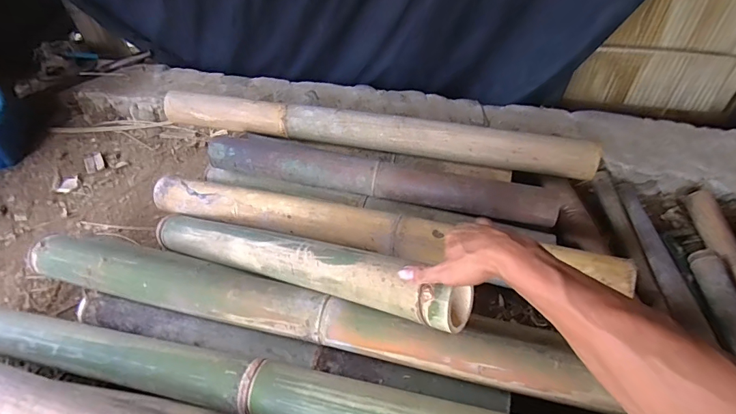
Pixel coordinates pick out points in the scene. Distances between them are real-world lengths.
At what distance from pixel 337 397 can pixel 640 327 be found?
1.125 feet

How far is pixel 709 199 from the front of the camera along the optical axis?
77.1 cm

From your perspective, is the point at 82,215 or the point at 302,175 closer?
the point at 302,175

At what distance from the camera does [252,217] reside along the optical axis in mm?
754

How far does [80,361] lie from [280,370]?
0.319 metres

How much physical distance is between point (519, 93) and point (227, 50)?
89.6 cm

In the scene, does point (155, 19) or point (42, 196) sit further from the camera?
point (155, 19)

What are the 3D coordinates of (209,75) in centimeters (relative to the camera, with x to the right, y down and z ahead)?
(-48.7, -40.5, 123.2)

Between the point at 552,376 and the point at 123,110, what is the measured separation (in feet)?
3.989

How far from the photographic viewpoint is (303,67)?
1.295m

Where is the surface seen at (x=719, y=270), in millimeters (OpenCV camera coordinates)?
(584, 105, 665)

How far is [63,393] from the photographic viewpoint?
0.499 metres

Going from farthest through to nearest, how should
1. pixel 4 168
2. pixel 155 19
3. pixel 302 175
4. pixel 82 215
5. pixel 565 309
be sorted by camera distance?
pixel 155 19 > pixel 4 168 > pixel 82 215 > pixel 302 175 > pixel 565 309

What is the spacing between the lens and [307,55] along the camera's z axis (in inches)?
49.64

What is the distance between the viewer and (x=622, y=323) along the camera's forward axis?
0.305 m

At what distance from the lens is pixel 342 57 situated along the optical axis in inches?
48.88

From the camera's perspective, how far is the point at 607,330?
1.003ft

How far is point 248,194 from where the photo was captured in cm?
77.4

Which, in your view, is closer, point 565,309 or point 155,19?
point 565,309

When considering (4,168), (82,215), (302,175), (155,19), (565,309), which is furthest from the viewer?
(155,19)

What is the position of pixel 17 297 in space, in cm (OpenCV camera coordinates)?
(-68.4, 17.6, 77.9)

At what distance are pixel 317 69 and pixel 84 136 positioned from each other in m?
0.692

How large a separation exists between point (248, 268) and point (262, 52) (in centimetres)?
86.9
